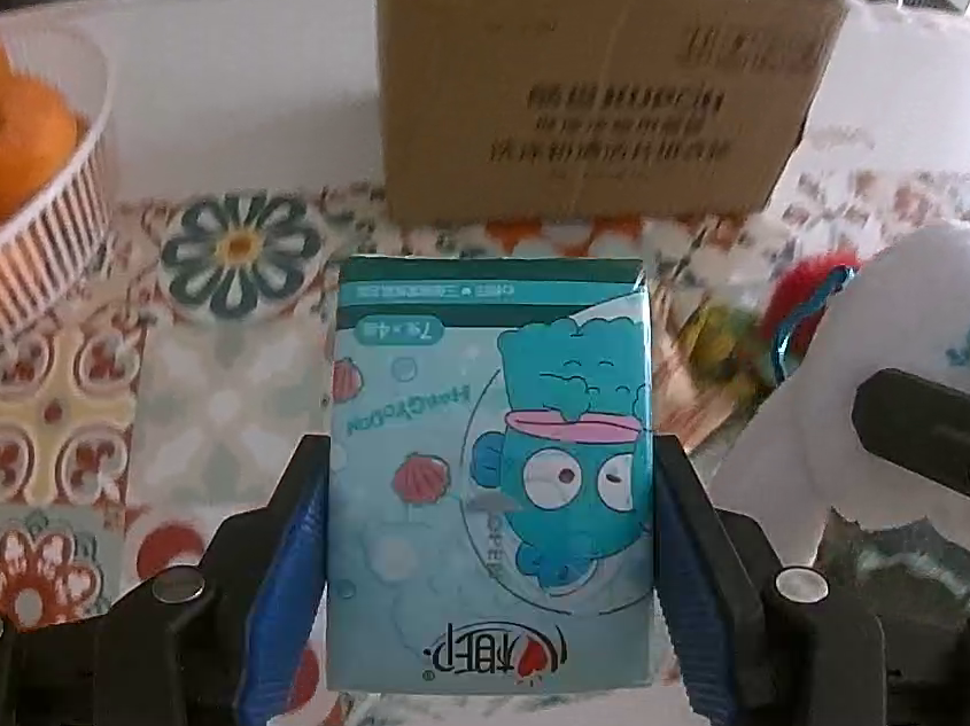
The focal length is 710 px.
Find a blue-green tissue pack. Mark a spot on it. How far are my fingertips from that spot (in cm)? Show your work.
Where the fingertips would meet: at (486, 458), depth ≈ 13.1 cm
Blue-green tissue pack: at (493, 547), depth ≈ 9.9 cm
Ahead = object depth − fingertip depth = 9.9 − 13.1 = -3.2 cm
Right of the fingertips ≈ 0.1 cm
Down from the fingertips ≈ 0.6 cm
Straight-line distance = √(ahead² + right² + down²) = √((-3.2)² + 0.1² + 0.6²) = 3.3 cm
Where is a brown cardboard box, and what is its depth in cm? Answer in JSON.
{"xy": [582, 51], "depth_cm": 30.8}
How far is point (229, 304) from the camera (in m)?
0.349
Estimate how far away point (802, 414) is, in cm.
14.8
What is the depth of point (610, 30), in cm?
30.1
